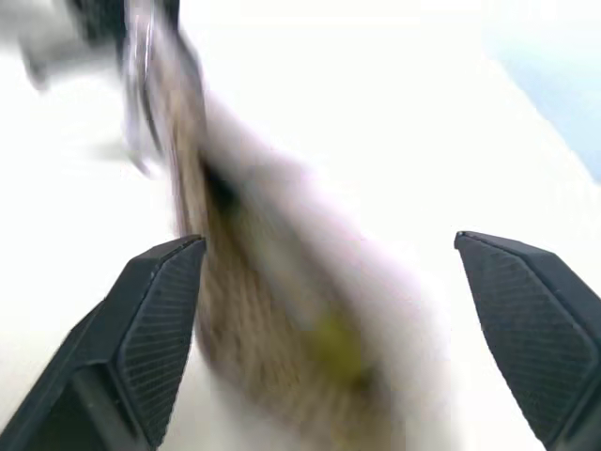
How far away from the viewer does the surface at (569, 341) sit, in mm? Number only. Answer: 61
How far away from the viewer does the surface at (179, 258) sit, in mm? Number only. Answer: 83
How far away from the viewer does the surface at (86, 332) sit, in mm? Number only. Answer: 61
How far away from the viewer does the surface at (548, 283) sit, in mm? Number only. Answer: 68
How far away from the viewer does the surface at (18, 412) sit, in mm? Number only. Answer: 53
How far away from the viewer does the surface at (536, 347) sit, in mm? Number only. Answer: 70
